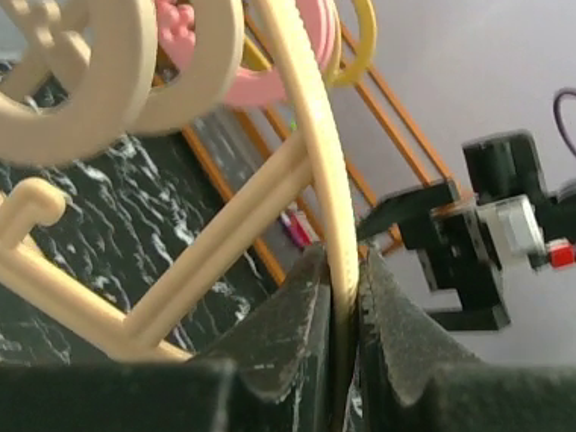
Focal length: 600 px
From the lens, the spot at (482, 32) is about 86.2 cm away.
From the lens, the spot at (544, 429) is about 3.1 cm away.
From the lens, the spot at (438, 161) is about 83.0 cm away.
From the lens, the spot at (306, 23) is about 26.4 cm away.
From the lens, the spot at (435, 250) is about 55.9 cm away.
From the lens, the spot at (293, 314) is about 9.6 cm away.
